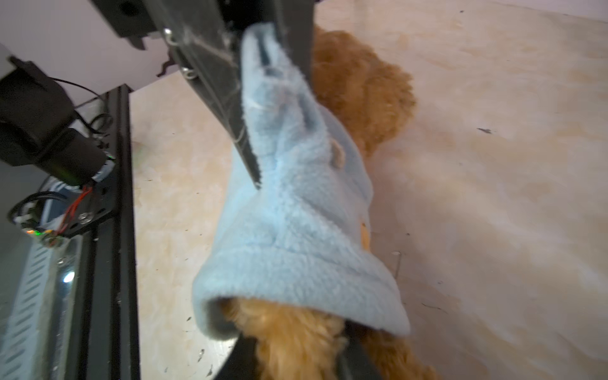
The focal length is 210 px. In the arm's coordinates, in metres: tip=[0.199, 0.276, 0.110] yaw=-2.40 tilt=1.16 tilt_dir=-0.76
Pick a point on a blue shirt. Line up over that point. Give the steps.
Blue shirt: at (289, 203)
Spot straight below the gripper: (292, 302)
Offset right in the picture ≈ 0.009 m
Offset up in the picture ≈ 0.014 m
Picture right, in the arm's axes = (cos(yaw), sin(yaw)) = (cos(-2.40), sin(-2.40)) = (-0.737, -0.675)
Picture up, in the arm's axes = (-sin(yaw), cos(yaw)) = (0.675, -0.737)
Move = offset right × picture right + offset up × picture up = 0.009 × (-0.737, -0.675) + 0.014 × (0.675, -0.737) = (0.003, -0.016) m
Target = tip + move = (0.199, 0.276) + (0.003, -0.016) = (0.202, 0.260) m
Length of the move = √(0.003² + (-0.016)²) = 0.016 m
Lined up to begin with (within 0.02 m)? 0.016 < 0.02, so yes
